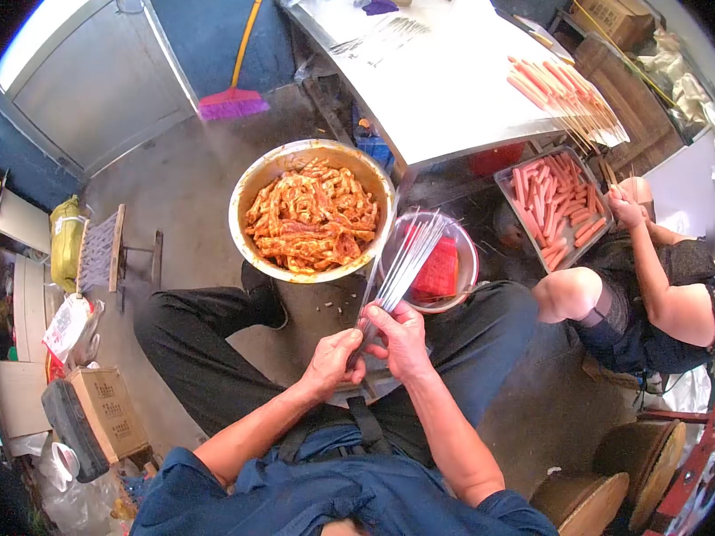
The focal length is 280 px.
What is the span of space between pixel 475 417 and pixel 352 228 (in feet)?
1.338

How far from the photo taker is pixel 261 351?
75.3cm

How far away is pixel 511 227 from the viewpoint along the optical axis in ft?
2.589

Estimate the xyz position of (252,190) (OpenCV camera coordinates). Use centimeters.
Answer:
(-21.2, -15.6, 50.9)

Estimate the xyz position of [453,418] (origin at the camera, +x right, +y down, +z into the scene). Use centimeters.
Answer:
(13.6, 21.4, 33.0)

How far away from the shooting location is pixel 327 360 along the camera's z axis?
36.0 cm

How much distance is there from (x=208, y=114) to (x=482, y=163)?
111.5 centimetres

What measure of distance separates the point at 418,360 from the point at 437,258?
32.0cm

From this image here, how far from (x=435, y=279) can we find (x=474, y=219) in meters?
0.384

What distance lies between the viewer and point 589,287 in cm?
40.2

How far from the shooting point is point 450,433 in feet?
1.059

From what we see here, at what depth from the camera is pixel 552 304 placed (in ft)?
1.541

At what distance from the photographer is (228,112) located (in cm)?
90.6

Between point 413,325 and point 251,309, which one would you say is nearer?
point 413,325

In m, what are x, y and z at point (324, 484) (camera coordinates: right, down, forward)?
(-0.038, 0.245, 0.237)

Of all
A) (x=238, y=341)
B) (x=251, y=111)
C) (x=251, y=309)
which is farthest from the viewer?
(x=251, y=111)

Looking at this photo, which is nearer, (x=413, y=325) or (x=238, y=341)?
(x=413, y=325)

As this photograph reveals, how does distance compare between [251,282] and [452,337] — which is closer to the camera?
[452,337]

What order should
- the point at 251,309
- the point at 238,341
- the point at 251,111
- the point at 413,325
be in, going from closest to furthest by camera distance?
the point at 413,325 → the point at 251,309 → the point at 238,341 → the point at 251,111

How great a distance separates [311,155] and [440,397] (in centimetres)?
52.7

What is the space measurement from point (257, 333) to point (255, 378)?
0.363m

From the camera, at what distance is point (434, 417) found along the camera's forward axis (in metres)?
0.338

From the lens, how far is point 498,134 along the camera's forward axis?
0.405 metres
